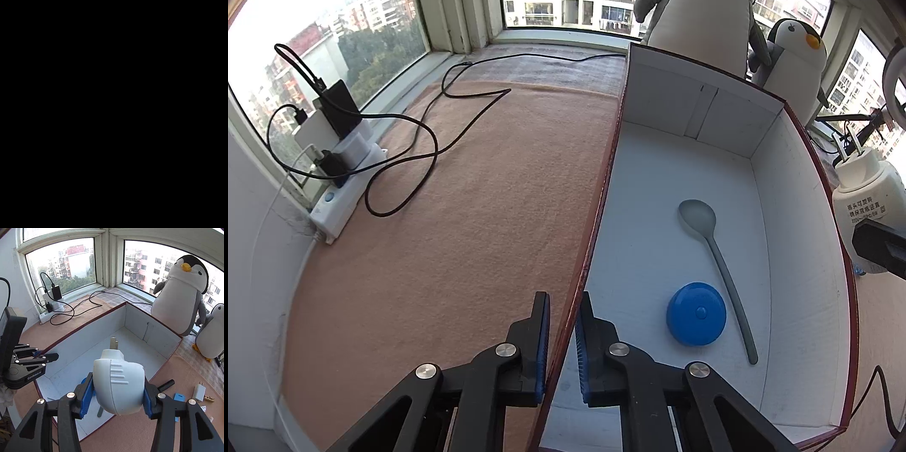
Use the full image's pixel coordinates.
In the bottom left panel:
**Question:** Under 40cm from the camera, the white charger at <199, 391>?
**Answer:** Yes

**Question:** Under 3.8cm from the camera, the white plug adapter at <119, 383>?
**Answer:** No

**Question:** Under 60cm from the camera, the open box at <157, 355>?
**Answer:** Yes

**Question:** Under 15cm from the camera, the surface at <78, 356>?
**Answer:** No

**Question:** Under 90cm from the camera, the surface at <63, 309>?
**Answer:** Yes

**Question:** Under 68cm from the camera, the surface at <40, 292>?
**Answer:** Yes

